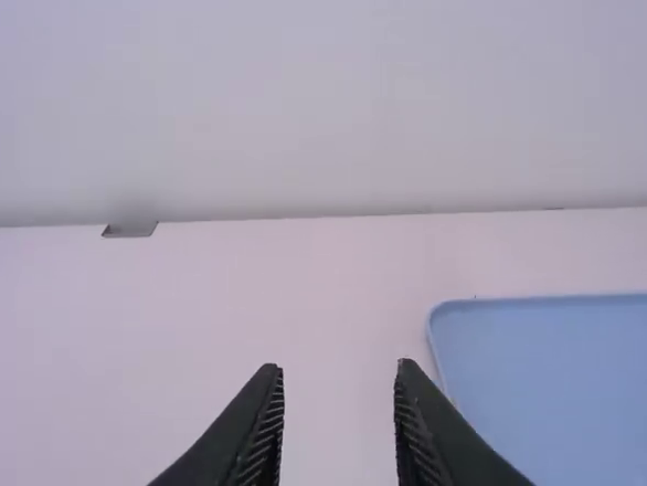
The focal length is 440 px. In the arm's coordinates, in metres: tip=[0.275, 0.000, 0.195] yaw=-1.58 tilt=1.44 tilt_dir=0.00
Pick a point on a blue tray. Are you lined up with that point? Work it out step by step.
Blue tray: pixel (532, 399)
Where the gripper would land if lowered vertically: below the picture
Gap right in the picture ≈ 0.157 m
Gap up in the picture ≈ 0.158 m
Picture right, in the arm's axes = (cos(yaw), sin(yaw)) = (cos(-1.58), sin(-1.58)) = (-0.009, -1.000)
Picture up, in the arm's axes = (-sin(yaw), cos(yaw)) = (1.000, -0.009)
Move = gap right * picture right + gap up * picture up = 0.157 * (-0.009, -1.000) + 0.158 * (1.000, -0.009) = (0.157, -0.158) m
Target = tip + move = (0.275, 0.000) + (0.157, -0.158) = (0.432, -0.158) m
Length of the move = sqrt(0.157^2 + (-0.158)^2) = 0.223 m
Lined up (within 0.02 m)? 0.223 >= 0.02, so no
